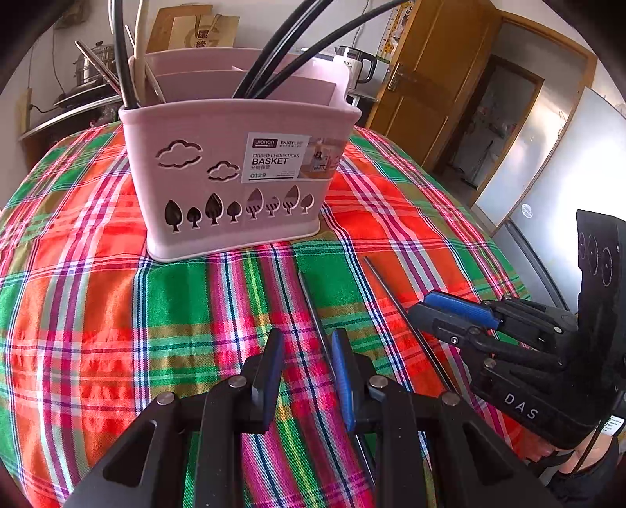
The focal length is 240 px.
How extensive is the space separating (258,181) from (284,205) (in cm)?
3.4

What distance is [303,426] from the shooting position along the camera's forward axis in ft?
0.365

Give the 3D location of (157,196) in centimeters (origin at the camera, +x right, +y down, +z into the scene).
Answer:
(-9.0, -4.5, 11.6)

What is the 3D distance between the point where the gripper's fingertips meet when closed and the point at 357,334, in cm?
4.1

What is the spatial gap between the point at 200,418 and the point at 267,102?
0.464ft

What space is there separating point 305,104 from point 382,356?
16.2 cm

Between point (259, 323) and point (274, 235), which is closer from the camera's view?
point (259, 323)

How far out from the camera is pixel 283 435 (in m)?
0.106

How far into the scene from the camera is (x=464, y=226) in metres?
0.301

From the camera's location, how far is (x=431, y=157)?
1.515 m

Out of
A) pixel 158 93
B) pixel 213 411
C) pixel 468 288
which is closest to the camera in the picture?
pixel 213 411

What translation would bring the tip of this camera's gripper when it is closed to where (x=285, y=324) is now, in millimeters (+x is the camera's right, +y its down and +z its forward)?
(-15, -3, 16)

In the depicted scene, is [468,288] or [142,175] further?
[468,288]

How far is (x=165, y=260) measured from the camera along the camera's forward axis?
149 mm

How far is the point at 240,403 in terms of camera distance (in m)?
0.070

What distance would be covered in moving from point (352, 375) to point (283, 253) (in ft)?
0.382

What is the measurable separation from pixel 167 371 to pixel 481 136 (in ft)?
13.463

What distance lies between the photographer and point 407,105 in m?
1.049

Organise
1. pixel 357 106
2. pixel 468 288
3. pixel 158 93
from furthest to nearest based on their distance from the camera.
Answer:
pixel 357 106
pixel 468 288
pixel 158 93

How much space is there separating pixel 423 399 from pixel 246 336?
0.333 ft

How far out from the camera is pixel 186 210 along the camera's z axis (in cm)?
13.5

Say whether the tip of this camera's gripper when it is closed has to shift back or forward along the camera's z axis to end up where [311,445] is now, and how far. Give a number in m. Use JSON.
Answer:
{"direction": "back", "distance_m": 0.026}

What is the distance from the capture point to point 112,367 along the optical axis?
3.79 inches

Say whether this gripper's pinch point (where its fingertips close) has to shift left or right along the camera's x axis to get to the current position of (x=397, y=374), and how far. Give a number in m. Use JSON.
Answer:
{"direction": "right", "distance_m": 0.059}

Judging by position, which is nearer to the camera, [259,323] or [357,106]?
[259,323]

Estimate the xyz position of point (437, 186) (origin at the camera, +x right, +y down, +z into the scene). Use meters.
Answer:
(0.238, -0.164, 0.385)

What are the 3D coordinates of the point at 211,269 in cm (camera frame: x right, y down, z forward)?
(-6.8, -0.3, 15.6)
